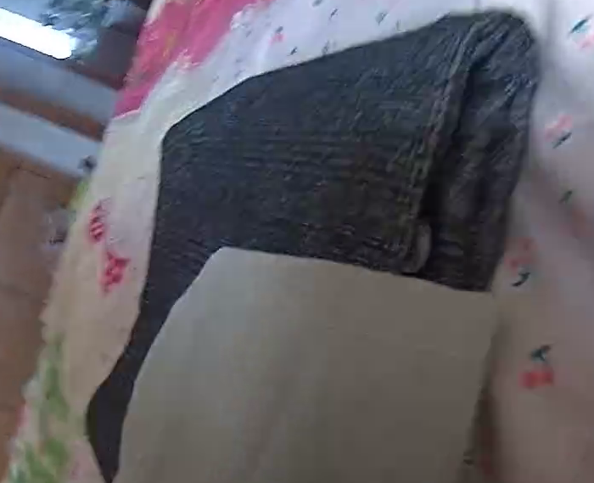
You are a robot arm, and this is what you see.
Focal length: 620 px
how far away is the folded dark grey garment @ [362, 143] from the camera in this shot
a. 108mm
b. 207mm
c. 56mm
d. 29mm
b. 207mm
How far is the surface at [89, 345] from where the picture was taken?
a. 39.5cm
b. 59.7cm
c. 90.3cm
b. 59.7cm
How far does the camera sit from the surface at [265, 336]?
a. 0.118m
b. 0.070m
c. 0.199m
c. 0.199m
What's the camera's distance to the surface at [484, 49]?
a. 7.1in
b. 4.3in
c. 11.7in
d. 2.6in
a. 7.1in
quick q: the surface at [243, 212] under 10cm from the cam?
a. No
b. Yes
a. No
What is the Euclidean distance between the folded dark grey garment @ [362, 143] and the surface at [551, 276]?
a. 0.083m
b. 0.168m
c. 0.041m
a. 0.083m
